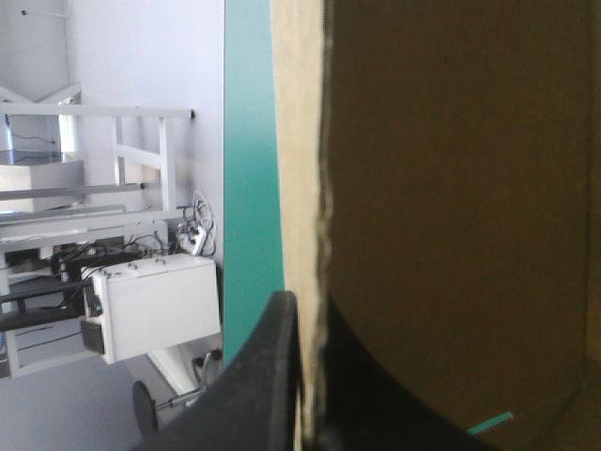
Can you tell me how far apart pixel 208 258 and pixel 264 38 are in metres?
2.32

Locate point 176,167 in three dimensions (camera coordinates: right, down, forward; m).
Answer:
(-0.759, -0.219, 2.922)

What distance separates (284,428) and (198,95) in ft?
8.63

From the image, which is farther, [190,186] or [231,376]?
[190,186]

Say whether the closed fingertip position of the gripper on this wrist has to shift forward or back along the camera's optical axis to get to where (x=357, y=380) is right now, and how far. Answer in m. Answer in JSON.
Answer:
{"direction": "back", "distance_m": 0.043}

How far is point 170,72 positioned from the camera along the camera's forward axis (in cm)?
284.7

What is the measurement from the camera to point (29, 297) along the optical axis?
2.46 m

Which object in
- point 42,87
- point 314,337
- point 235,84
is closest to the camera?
point 314,337

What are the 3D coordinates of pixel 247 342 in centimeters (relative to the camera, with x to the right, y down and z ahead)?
(-1.0, 2.7, 9.0)

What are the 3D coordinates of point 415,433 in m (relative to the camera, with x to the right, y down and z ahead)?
(0.015, 0.030, 0.061)

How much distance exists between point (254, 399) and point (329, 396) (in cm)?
1.1

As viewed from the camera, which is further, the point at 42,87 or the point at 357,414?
the point at 42,87

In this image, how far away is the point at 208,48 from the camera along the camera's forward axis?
240.3cm

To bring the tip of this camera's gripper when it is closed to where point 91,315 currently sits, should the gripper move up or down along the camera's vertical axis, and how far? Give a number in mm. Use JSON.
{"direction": "down", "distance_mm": 554}

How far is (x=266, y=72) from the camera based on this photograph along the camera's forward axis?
1.544 ft

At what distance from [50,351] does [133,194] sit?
1.21 meters

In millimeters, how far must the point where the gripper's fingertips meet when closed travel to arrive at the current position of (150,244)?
3047

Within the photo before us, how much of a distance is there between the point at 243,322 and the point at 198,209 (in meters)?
2.22

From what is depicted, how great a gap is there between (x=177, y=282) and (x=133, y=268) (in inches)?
9.79

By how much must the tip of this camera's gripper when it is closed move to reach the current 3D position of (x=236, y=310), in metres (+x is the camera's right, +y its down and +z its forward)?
(-0.080, 0.108, 0.479)

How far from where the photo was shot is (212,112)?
244.1cm

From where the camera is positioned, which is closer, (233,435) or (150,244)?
(233,435)

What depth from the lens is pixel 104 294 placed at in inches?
90.05

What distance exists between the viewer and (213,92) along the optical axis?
2.41 meters

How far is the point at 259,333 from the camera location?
94 mm

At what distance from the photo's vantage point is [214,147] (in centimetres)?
246.8

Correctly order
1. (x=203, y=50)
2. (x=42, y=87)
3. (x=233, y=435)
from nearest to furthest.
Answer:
(x=233, y=435) < (x=203, y=50) < (x=42, y=87)
